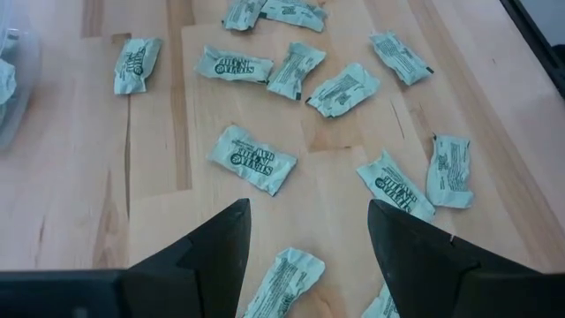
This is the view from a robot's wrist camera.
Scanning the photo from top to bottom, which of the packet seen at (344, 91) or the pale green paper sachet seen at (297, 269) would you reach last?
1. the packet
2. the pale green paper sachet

2

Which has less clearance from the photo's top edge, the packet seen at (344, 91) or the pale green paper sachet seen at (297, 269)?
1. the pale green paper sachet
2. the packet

2

